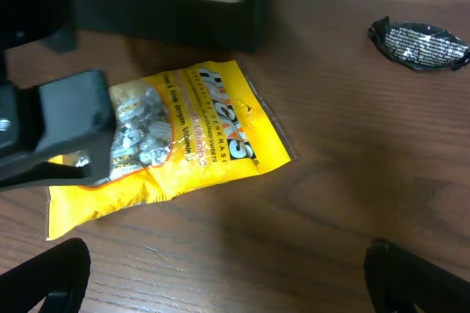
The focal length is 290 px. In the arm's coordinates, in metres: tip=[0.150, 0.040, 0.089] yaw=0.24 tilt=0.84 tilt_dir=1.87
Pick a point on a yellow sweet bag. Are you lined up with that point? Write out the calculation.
Yellow sweet bag: pixel (199, 137)
Spot straight below the gripper: (235, 271)
Offset right in the image ≈ -0.022 m
Offset up in the image ≈ 0.080 m
Image right, in the arm's axes = (cos(yaw), sin(yaw)) = (cos(0.24), sin(0.24)) = (0.971, 0.238)
Image up, in the arm's axes = (-sin(yaw), cos(yaw)) = (-0.238, 0.971)
Move = offset right × image right + offset up × image up = -0.022 × (0.971, 0.238) + 0.080 × (-0.238, 0.971) = (-0.040, 0.072) m
New position = tip + move = (0.150, 0.040) + (-0.040, 0.072) = (0.110, 0.112) m
Length of the move = √((-0.040)² + 0.072²) = 0.082 m
Lined up (within 0.02 m)? 0.082 ≥ 0.02, so no
